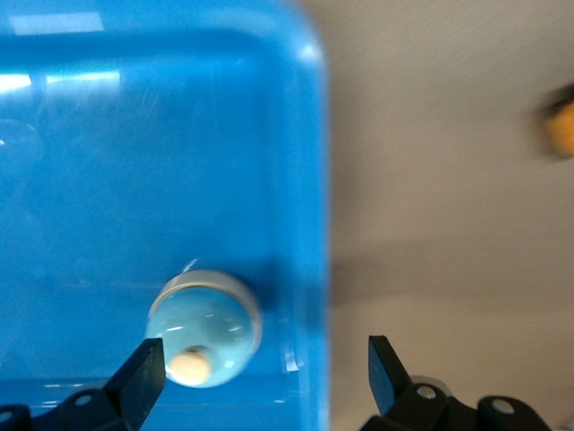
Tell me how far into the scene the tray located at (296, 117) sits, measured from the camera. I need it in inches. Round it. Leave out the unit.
5
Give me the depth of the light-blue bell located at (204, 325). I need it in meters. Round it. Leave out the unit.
0.17
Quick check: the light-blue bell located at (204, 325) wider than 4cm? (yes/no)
yes
